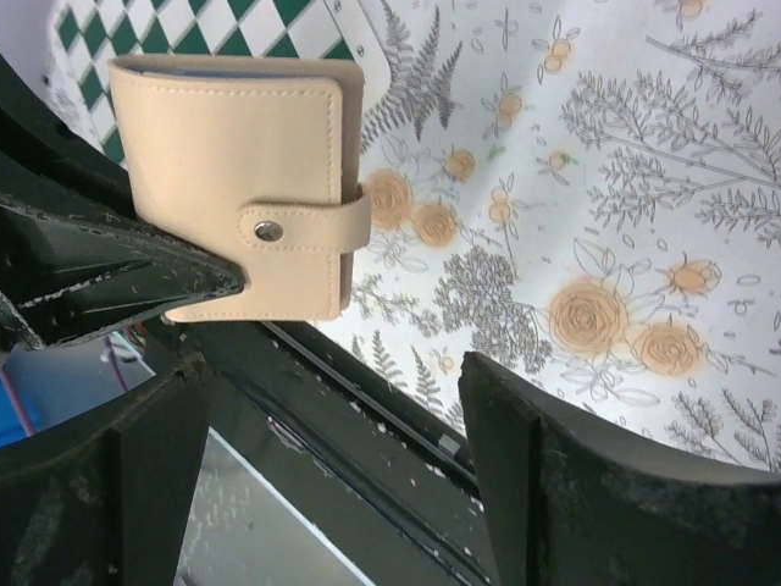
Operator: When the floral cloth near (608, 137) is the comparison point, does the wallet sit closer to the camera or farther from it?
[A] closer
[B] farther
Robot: [A] closer
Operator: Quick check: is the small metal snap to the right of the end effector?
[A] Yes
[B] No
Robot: [B] No
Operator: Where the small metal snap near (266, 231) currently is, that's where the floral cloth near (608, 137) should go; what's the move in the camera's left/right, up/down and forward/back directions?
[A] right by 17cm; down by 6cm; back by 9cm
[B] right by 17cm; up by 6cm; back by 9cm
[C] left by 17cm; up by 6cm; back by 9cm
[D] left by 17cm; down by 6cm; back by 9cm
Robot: [D] left by 17cm; down by 6cm; back by 9cm
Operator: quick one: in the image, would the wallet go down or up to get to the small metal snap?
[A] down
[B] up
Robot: [A] down
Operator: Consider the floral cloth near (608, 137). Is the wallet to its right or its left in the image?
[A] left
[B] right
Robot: [A] left
